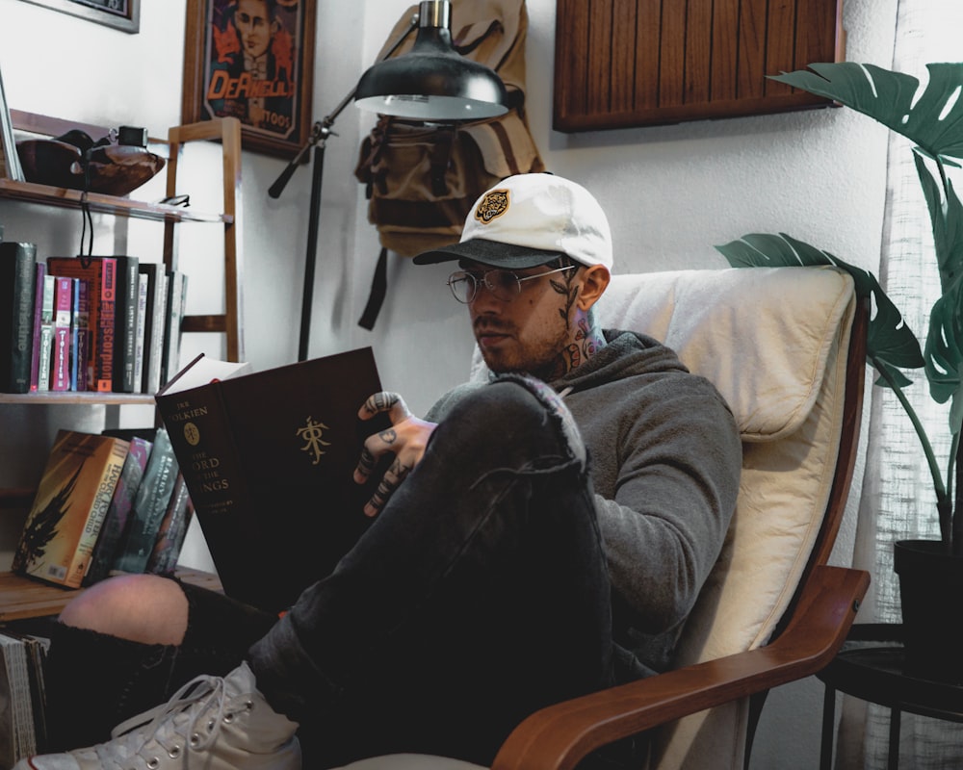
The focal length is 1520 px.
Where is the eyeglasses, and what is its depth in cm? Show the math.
Position in the image: (491, 283)
Edge pixels: (449, 288), (574, 268)
Apparent span = √((574 - 449)² + (288 - 268)²) = 127 px
Actual span ≈ 15.0 cm
Distance from the camera = focal length · actual span / apparent span = 1520 · 15.0 / 127 = 179.5 cm
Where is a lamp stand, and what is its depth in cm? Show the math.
Position in the image: (317, 184)
Edge pixels: (299, 360), (415, 13)
Apparent span = √((415 - 299)² + (360 - 13)²) = 366 px
Actual span ≈ 63.0 cm
Distance from the camera = focal length · actual span / apparent span = 1520 · 63.0 / 366 = 261.6 cm
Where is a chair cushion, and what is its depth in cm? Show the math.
Position in the image: (738, 334)
Edge pixels: (475, 351), (827, 351)
Apparent span = 827 - 475 = 352 px
Actual span ≈ 42.6 cm
Distance from the camera = focal length · actual span / apparent span = 1520 · 42.6 / 352 = 184.0 cm
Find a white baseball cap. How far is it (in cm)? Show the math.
Position in the image: (532, 226)
Edge pixels: (414, 259), (607, 218)
Apparent span = √((607 - 414)² + (259 - 218)²) = 197 px
Actual span ≈ 23.2 cm
Distance from the camera = focal length · actual span / apparent span = 1520 · 23.2 / 197 = 179.0 cm
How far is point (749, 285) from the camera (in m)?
1.88
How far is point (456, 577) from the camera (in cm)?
138.8
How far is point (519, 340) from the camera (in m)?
1.81
